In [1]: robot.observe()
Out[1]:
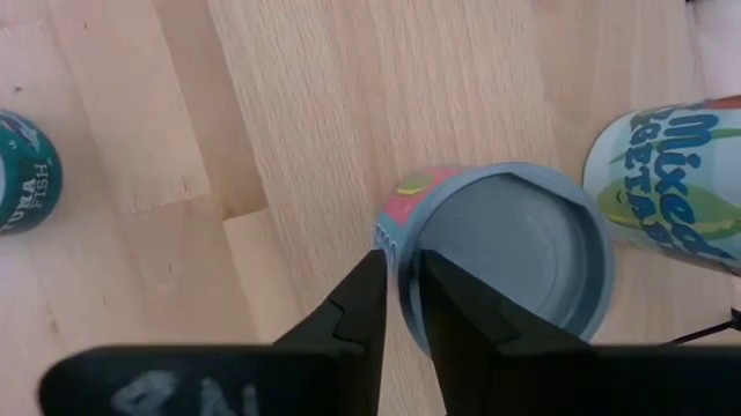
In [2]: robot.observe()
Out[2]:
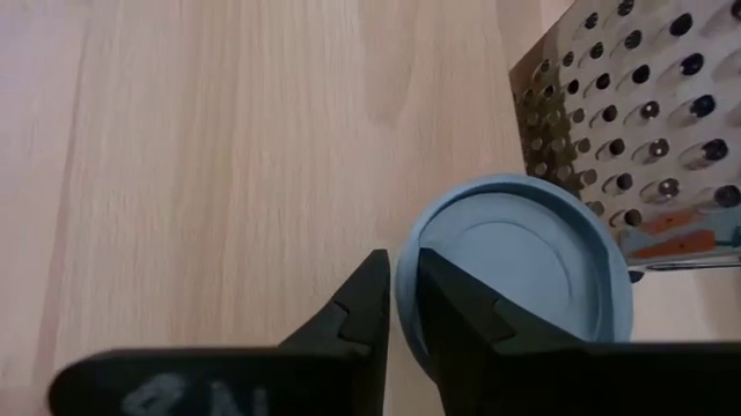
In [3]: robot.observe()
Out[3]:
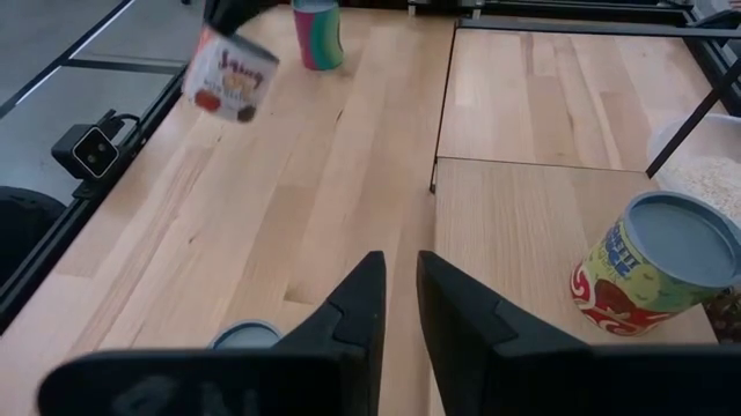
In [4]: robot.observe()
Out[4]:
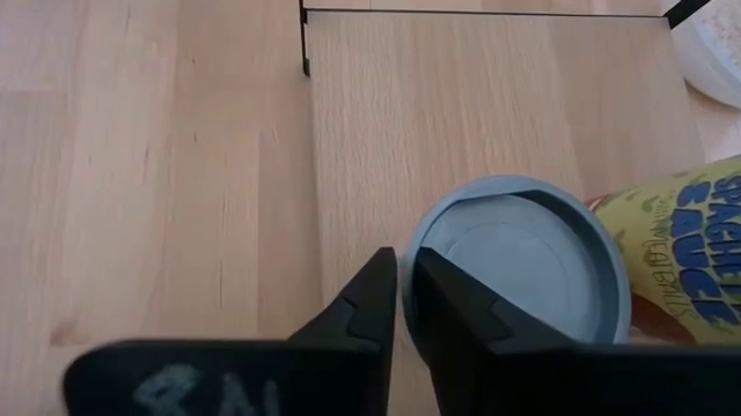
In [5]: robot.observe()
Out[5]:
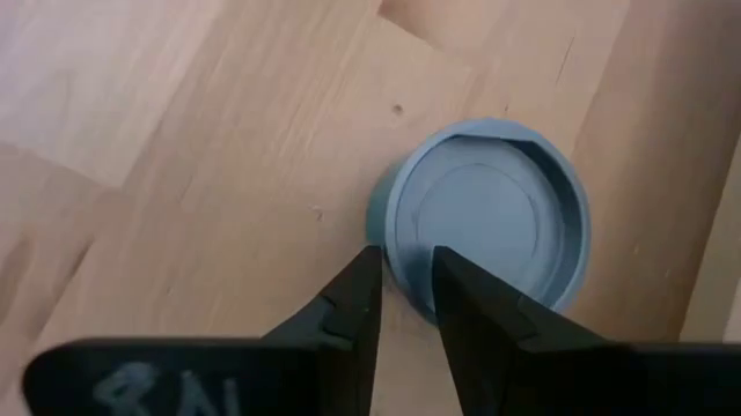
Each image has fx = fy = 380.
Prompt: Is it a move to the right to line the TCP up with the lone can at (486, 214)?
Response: Yes.

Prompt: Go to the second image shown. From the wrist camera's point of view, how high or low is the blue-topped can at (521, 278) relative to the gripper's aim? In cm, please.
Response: down: 0.2

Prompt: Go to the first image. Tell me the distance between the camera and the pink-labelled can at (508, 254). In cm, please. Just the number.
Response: 12.4

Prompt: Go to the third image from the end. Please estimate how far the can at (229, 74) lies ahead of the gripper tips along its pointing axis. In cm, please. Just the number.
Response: 21.2

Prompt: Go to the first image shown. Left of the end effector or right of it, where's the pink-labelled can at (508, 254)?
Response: right

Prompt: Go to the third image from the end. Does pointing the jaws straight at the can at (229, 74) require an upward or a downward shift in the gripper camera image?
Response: up

